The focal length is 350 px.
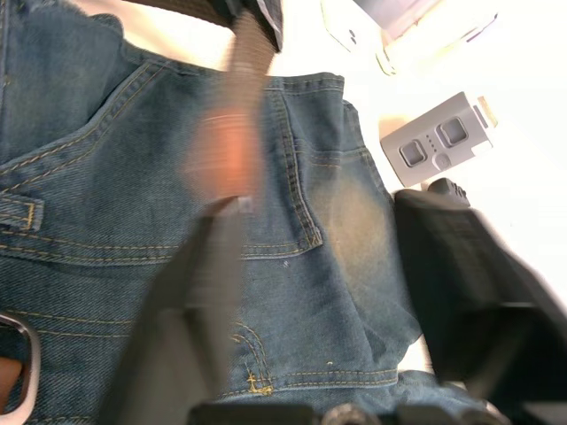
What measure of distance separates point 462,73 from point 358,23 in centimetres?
22.5

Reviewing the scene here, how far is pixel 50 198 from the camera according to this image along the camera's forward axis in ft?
0.501

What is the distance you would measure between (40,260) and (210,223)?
10.5 cm

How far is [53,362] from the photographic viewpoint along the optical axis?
0.421 feet

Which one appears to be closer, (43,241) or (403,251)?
(403,251)

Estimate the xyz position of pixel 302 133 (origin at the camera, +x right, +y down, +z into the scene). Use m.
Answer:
(0.017, -0.071, 0.323)

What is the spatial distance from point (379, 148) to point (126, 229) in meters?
0.389

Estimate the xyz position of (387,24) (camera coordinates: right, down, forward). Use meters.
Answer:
(0.238, -0.427, 0.794)

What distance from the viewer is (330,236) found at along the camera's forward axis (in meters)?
0.299

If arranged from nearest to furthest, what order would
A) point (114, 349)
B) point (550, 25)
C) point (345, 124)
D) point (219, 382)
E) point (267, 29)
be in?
point (219, 382), point (114, 349), point (267, 29), point (345, 124), point (550, 25)

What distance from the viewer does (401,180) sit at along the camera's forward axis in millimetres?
474

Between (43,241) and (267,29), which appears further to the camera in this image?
(267,29)

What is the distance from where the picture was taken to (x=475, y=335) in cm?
6.2

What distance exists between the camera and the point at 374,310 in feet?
0.947

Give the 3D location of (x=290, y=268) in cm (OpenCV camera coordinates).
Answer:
(0.4, 4.3, 24.9)

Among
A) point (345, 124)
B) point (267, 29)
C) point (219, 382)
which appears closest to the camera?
point (219, 382)

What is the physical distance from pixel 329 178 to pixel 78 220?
0.705 ft

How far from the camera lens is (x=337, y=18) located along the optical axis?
0.596m

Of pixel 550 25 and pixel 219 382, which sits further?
pixel 550 25

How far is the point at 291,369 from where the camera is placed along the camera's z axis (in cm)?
20.3

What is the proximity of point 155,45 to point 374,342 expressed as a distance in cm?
28.3

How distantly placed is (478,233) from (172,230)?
0.525ft

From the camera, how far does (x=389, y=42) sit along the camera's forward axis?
73.8 centimetres
